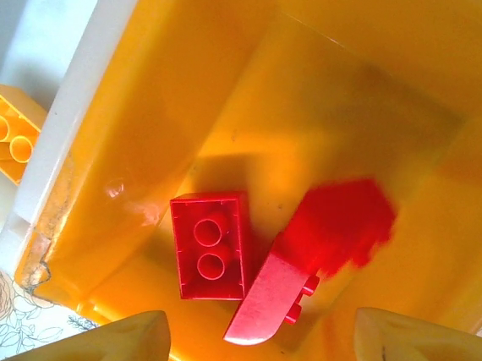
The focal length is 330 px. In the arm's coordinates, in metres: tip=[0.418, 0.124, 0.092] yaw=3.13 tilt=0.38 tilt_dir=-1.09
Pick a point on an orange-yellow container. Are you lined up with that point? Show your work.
Orange-yellow container: at (269, 97)
Going straight down, the gripper lands at: (280, 275)
Gap right in the image ≈ -0.007 m
Gap up in the image ≈ 0.076 m
Image right, in the arm's axes = (cos(yaw), sin(yaw)) = (cos(3.13), sin(3.13)) = (-1.000, 0.012)
Image up, in the arm's axes = (-sin(yaw), cos(yaw)) = (-0.012, -1.000)
Move = gap right · image right + gap up · image up = -0.007 · (-1.000, 0.012) + 0.076 · (-0.012, -1.000) = (0.006, -0.076) m
Goal = tip + move = (0.418, 0.124) + (0.006, -0.076) = (0.424, 0.048) m
Length of the move = √(0.006² + (-0.076)²) = 0.076 m
Lined up (within 0.02 m)? 0.076 ≥ 0.02, so no
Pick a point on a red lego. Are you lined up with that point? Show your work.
Red lego: at (210, 222)
Going straight down, the gripper lands at: (280, 275)
Gap right in the image ≈ -0.033 m
Gap up in the image ≈ 0.019 m
Image right, in the arm's axes = (cos(yaw), sin(yaw)) = (cos(3.13), sin(3.13)) = (-1.000, 0.012)
Image up, in the arm's axes = (-sin(yaw), cos(yaw)) = (-0.012, -1.000)
Move = gap right · image right + gap up · image up = -0.033 · (-1.000, 0.012) + 0.019 · (-0.012, -1.000) = (0.033, -0.019) m
Goal = tip + move = (0.418, 0.124) + (0.033, -0.019) = (0.451, 0.105) m
Length of the move = √(0.033² + (-0.019)²) = 0.038 m
Lined up (within 0.02 m)? 0.038 ≥ 0.02, so no
